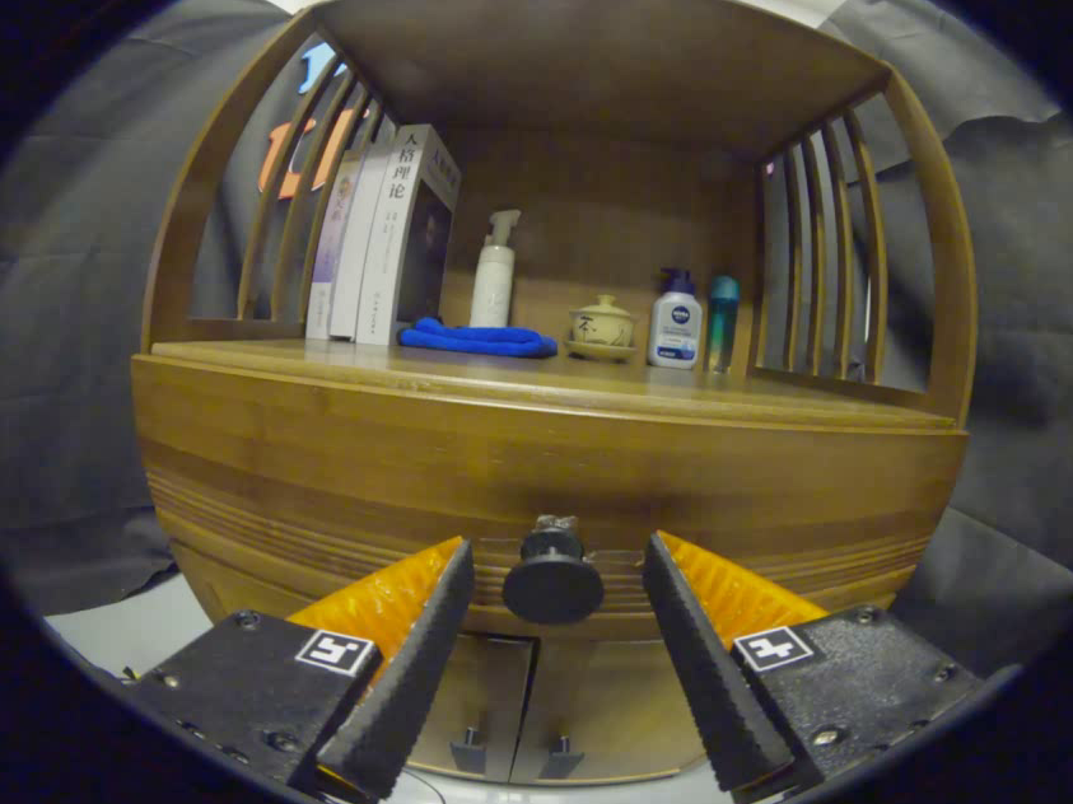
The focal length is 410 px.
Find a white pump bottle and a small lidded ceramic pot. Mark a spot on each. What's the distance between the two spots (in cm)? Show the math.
White pump bottle: pixel (494, 272), depth ≈ 45.7 cm
Small lidded ceramic pot: pixel (602, 327), depth ≈ 43.5 cm
Gap in the image plane ≈ 14.5 cm
Depth gap = 45.7 - 43.5 = 2.2 cm
Total distance = √(gap in the image plane² + depth gap²) = √(14.5² + 2.2²) = 14.7 cm
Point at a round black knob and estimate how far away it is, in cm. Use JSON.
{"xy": [551, 580], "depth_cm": 12.5}
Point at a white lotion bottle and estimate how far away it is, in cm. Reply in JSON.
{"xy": [677, 323], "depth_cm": 47.9}
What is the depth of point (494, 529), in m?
0.16
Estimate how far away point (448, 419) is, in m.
0.16
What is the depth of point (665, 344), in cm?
48.3
